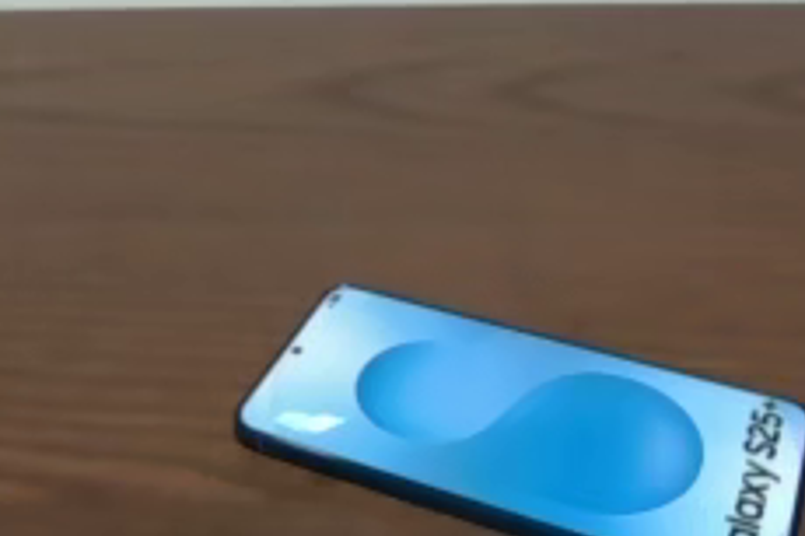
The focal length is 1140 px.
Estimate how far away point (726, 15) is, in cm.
58.3
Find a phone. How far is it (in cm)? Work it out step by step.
Pixel: (635, 464)
Edges: (281, 357), (801, 513)
Span in the image = √((801 - 281)² + (513 - 357)²) = 543 px
Actual span ≈ 15.6 cm
Depth = focal length × actual span / span in the image = 1140 × 15.6 / 543 = 32.8 cm
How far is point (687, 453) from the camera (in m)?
0.319
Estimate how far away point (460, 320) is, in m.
0.372
